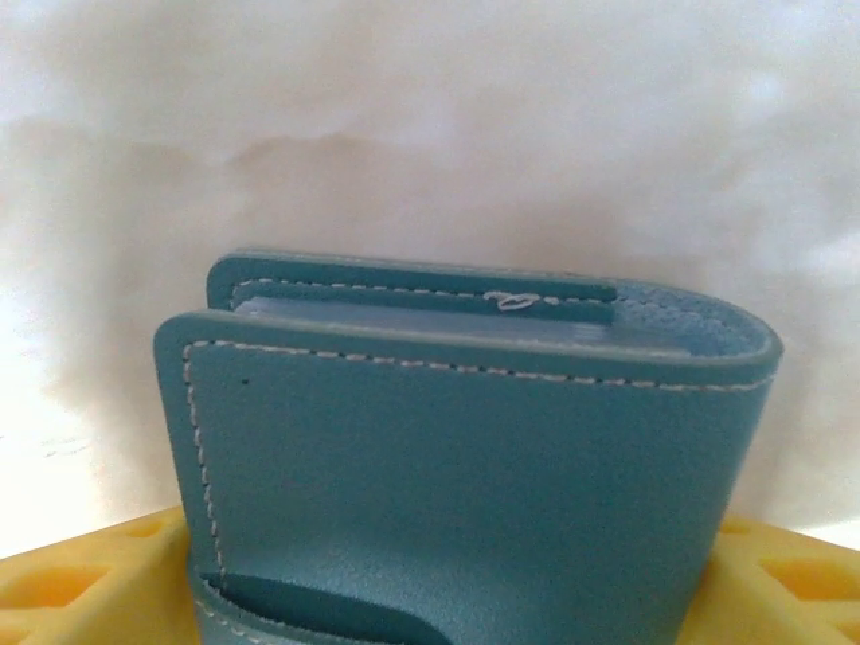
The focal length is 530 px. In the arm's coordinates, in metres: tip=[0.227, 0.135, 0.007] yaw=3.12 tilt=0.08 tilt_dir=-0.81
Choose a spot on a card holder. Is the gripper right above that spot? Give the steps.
Card holder: pixel (470, 458)
Spot straight below the gripper: (433, 528)
Gap right in the image ≈ 0.005 m
Gap up in the image ≈ 0.031 m
Image right, in the arm's axes = (cos(yaw), sin(yaw)) = (cos(3.12), sin(3.12)) = (-1.000, 0.022)
Image up, in the arm's axes = (-sin(yaw), cos(yaw)) = (-0.022, -1.000)
Move = gap right × image right + gap up × image up = 0.005 × (-1.000, 0.022) + 0.031 × (-0.022, -1.000) = (-0.006, -0.031) m
Target = tip + move = (0.227, 0.135) + (-0.006, -0.031) = (0.221, 0.104) m
Distance to move = √((-0.006)² + (-0.031)²) = 0.032 m
Lined up (within 0.02 m)? 0.032 ≥ 0.02, so no
